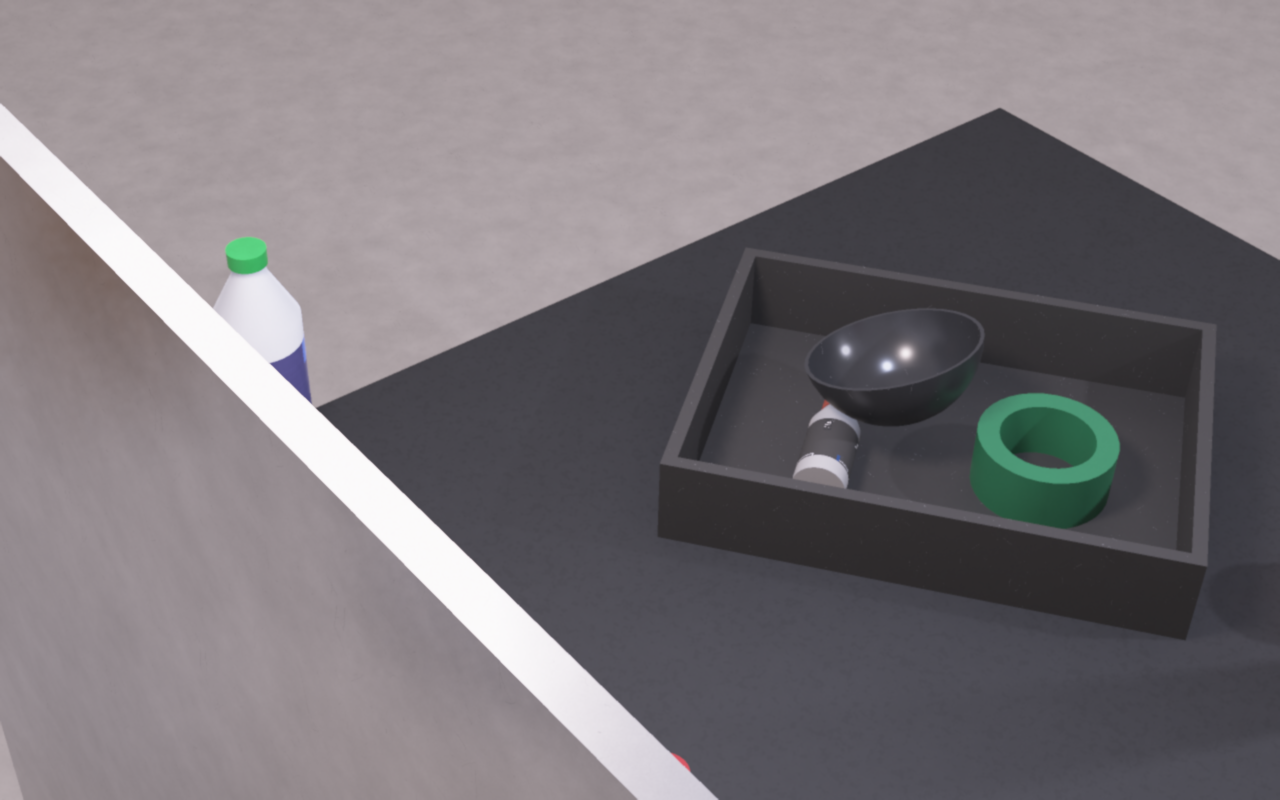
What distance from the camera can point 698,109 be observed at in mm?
3681

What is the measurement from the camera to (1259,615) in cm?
137.6

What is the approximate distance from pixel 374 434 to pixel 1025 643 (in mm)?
549

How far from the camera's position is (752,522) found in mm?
1395

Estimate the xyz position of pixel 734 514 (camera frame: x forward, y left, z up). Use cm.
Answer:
(139.5, -7.1, -8.6)

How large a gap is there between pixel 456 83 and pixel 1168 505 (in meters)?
2.518

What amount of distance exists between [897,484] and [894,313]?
14.8 centimetres

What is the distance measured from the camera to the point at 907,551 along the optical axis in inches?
54.03

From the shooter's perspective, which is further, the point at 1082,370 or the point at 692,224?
the point at 692,224

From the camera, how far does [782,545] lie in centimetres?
140.1

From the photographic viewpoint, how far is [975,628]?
1360 millimetres

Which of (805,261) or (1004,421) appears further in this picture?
(805,261)

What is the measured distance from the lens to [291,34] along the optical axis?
153.28 inches

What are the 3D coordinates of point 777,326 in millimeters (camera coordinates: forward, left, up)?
(1639, -122, 65)

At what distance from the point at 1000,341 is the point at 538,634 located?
1.018 meters

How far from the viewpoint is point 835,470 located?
4.696 feet

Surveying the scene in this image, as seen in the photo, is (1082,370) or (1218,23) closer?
(1082,370)

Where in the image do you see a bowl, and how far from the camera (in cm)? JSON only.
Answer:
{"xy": [895, 362], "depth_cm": 153.0}
